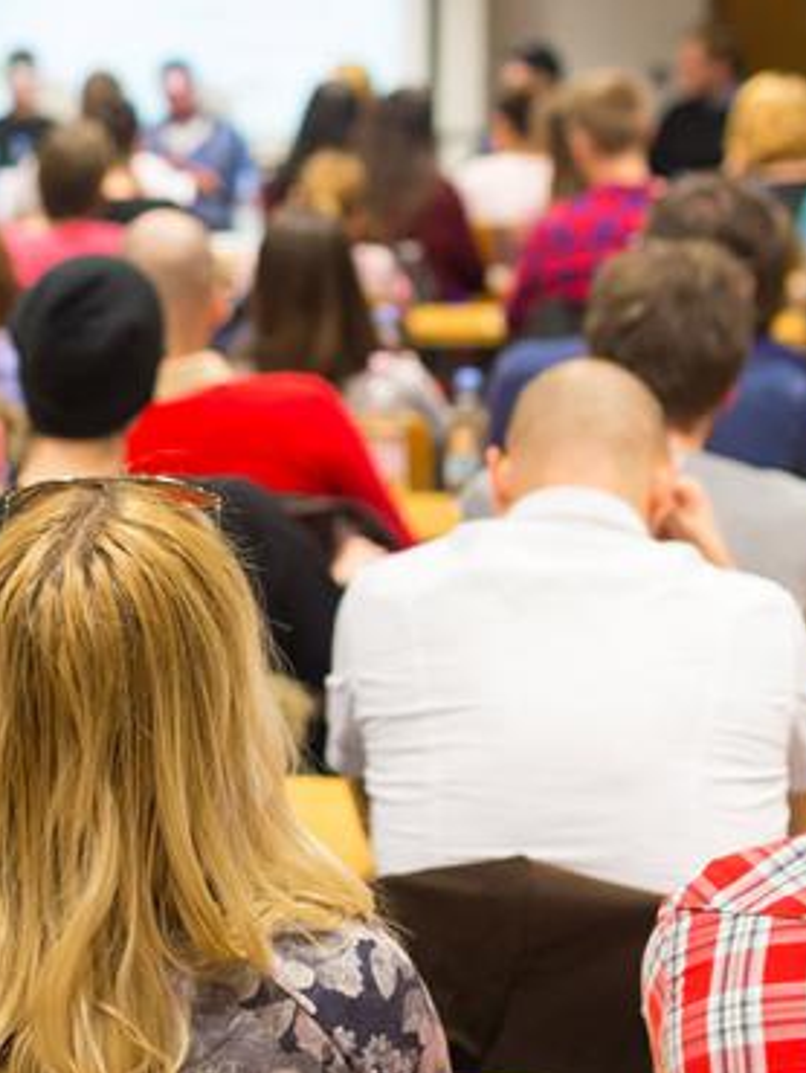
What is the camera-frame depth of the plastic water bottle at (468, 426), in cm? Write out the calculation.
Edges: (477, 366), (460, 501)
Actual size across the view ≈ 32.2 cm
Size in the image = √((477 − 460)² + (501 − 366)²) = 136 px
Focal length ≈ 2560 px
Distance from the camera = focal length × actual size / size in the image = 2560 × 32.2 / 136 = 606.1 cm
